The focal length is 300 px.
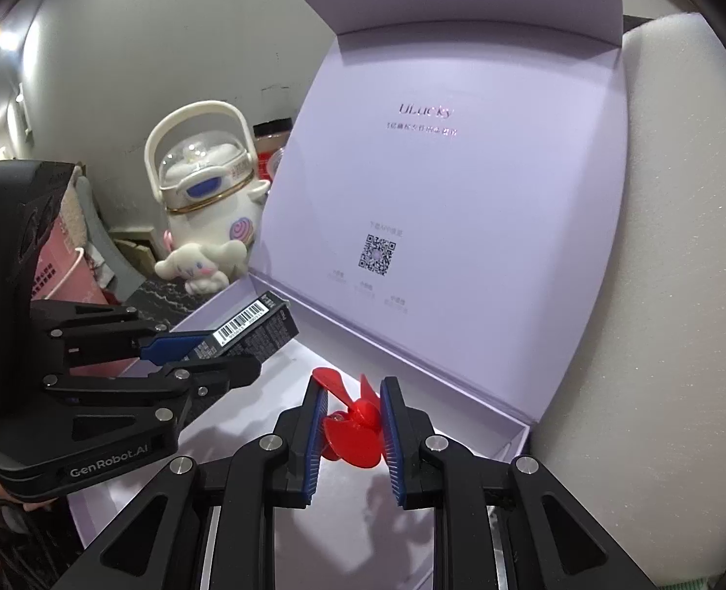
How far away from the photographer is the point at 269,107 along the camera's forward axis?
38.6 centimetres

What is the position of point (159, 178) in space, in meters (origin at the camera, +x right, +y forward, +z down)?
(-0.170, 0.197, -0.100)

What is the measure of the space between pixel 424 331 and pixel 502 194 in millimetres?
78

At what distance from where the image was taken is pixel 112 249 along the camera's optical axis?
664 millimetres

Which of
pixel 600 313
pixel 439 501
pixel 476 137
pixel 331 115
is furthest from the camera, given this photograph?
pixel 331 115

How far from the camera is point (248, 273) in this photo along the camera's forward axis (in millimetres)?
226

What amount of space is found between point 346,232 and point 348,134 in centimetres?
6.8

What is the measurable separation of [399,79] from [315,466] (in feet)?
0.682

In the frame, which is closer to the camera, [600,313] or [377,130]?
[600,313]

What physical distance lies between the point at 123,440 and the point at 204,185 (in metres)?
0.169

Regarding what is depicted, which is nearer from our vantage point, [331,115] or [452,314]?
[452,314]

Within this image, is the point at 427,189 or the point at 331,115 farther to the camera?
the point at 331,115

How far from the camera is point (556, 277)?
0.368ft

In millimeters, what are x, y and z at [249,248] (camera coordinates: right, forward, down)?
(-90, 224, -38)

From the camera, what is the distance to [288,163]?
0.204 metres

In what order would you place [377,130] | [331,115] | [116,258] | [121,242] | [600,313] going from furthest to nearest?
[121,242], [116,258], [331,115], [377,130], [600,313]

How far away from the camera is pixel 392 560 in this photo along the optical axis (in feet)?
0.377

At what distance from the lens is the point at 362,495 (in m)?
0.147

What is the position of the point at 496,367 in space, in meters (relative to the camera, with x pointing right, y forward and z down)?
(0.062, 0.127, 0.033)

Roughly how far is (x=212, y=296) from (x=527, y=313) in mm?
222

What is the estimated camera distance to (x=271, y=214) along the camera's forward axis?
21.2cm

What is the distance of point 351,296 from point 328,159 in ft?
0.305

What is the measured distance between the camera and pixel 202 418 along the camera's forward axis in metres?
0.190
